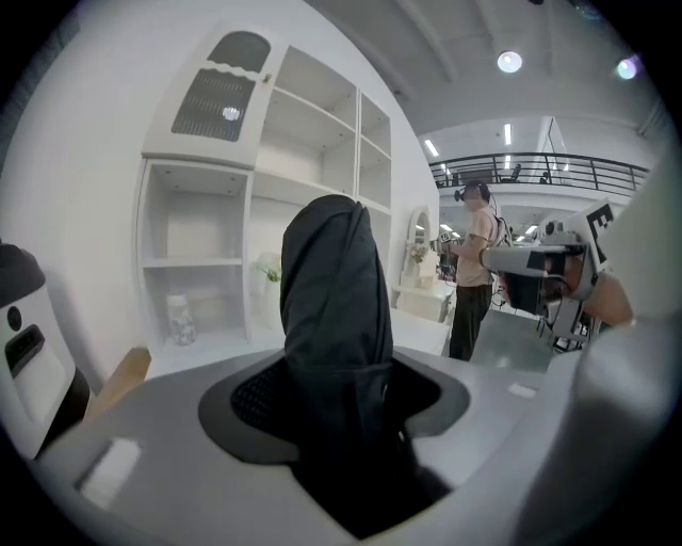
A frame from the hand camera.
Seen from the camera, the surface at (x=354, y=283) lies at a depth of 9.3 cm.
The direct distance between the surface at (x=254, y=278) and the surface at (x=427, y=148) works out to 622.9 cm.
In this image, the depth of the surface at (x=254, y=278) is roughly 64.0 cm.
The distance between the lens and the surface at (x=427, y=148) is 410.4 cm.
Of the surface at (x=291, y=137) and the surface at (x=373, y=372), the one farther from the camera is the surface at (x=291, y=137).
